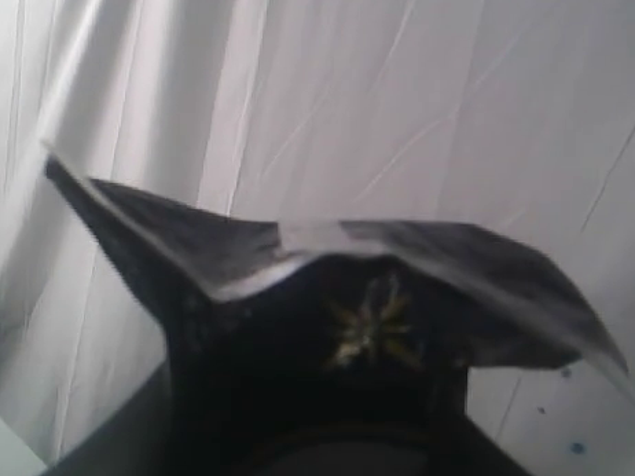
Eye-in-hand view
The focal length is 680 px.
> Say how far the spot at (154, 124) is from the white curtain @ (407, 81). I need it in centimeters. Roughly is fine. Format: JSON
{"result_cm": 34}
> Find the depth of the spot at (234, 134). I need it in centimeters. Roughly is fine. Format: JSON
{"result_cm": 74}
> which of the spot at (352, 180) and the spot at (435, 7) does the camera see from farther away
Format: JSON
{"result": "spot at (352, 180)"}
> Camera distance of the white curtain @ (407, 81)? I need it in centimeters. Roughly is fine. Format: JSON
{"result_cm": 61}
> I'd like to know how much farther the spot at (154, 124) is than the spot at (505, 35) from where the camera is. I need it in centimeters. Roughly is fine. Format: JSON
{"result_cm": 26}
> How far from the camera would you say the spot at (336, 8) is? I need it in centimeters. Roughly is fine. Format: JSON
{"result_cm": 64}
